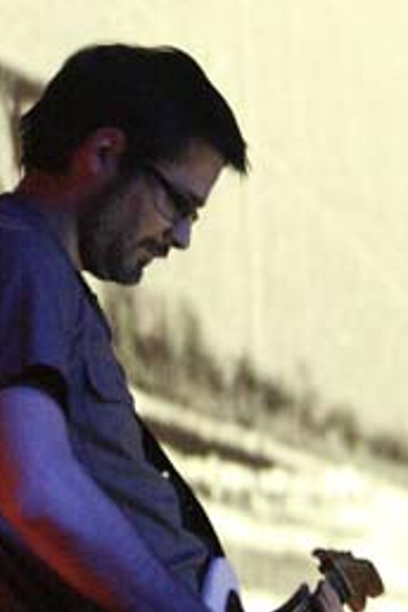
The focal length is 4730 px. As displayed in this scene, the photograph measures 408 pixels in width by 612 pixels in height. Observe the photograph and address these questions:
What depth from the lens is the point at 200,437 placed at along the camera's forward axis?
333 inches

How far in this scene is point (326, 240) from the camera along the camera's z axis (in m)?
9.29

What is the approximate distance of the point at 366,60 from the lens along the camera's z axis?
9.55 m

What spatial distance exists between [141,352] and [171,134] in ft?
9.95

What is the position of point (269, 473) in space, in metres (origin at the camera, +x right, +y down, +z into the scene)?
(0.12, 0.31, 8.67)

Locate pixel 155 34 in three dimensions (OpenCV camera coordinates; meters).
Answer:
(-0.09, -0.49, 8.62)

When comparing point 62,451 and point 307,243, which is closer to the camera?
point 62,451

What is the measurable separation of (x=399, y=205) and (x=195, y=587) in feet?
15.2

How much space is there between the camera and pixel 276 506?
866 cm

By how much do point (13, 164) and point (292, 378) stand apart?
114 centimetres

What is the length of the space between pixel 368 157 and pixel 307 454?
2.90 feet

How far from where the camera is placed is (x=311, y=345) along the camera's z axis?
9.11 meters

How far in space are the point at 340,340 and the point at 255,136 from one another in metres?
0.51

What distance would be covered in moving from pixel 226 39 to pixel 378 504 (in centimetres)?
96

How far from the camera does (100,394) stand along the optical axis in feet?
16.3

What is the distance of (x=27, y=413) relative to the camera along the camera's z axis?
470 centimetres

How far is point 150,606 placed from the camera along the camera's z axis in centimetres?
468

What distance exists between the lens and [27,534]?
4.65 meters

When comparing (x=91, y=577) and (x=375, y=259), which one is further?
(x=375, y=259)

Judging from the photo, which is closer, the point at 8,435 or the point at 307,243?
the point at 8,435

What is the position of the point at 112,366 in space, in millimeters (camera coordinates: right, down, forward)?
(-98, 65, 5053)
